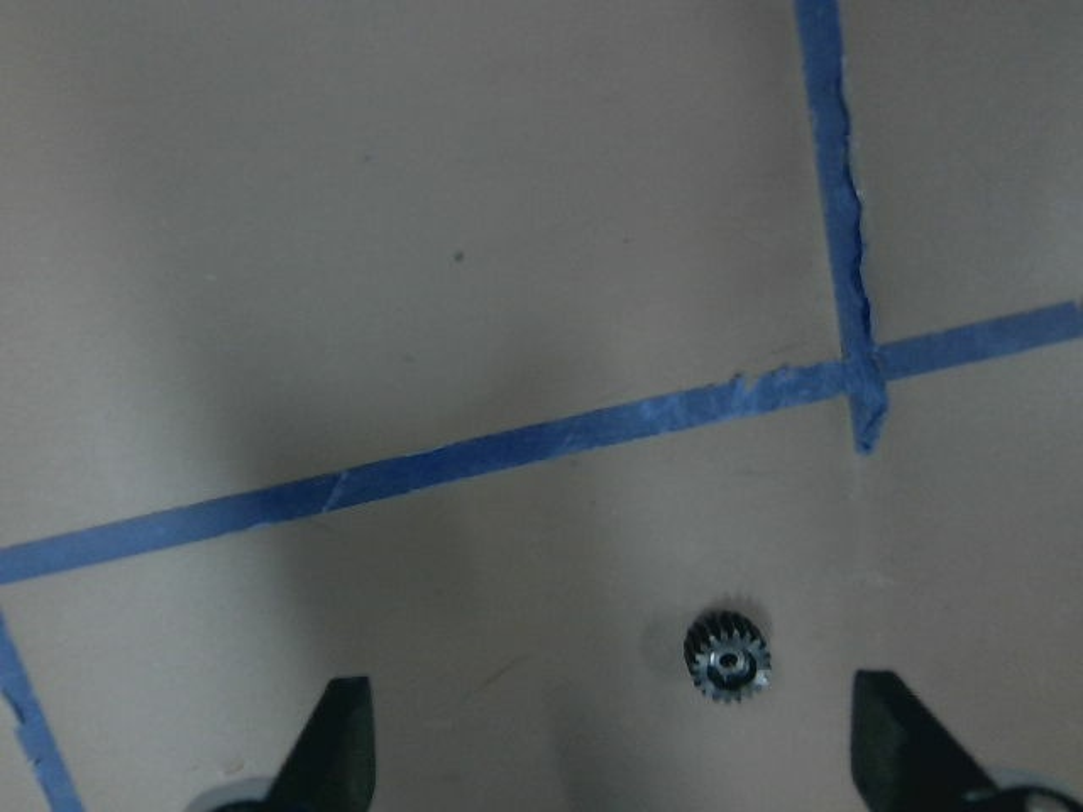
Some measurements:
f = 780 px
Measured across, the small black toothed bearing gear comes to 0.8 inches.
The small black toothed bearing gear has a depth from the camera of 7.8 inches.
